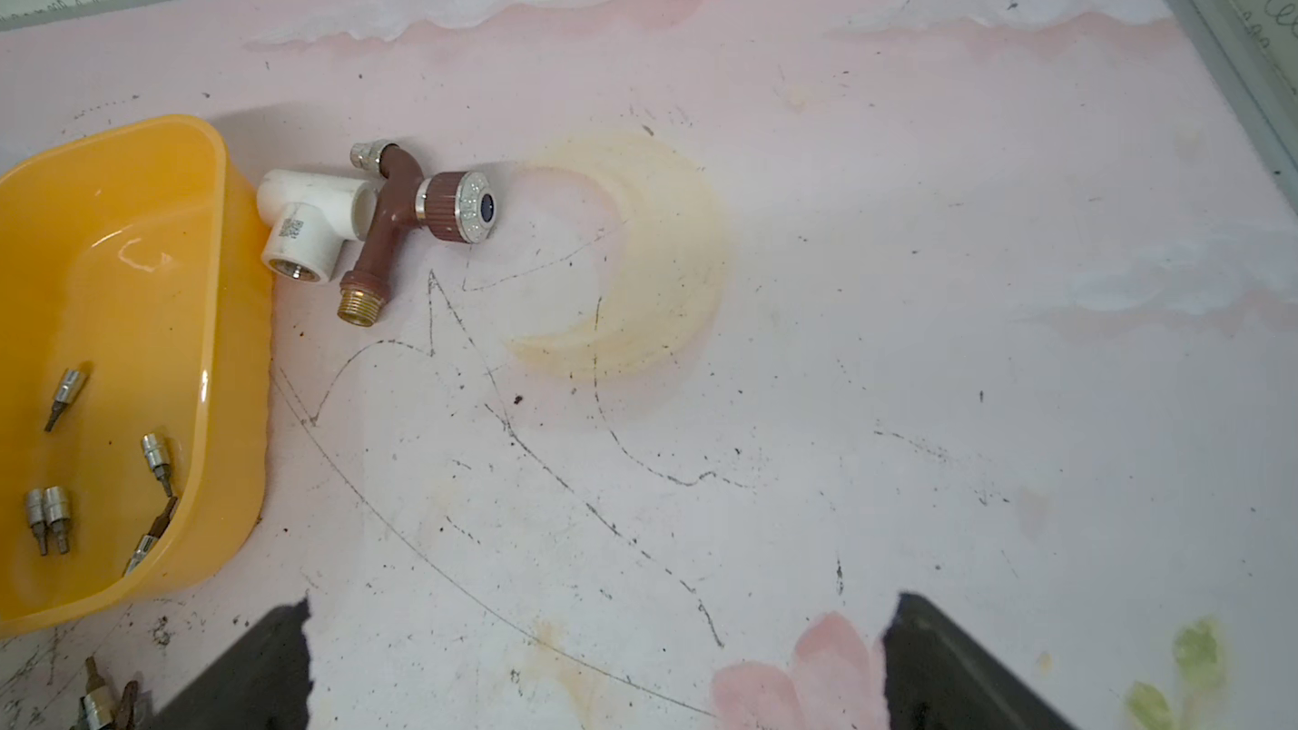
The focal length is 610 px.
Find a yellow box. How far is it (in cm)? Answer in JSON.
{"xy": [104, 271], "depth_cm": 39.2}
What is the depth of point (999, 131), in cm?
34.0
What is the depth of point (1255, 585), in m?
0.241
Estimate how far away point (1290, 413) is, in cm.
26.4
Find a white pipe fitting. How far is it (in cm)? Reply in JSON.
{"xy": [317, 211], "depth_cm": 34.7}
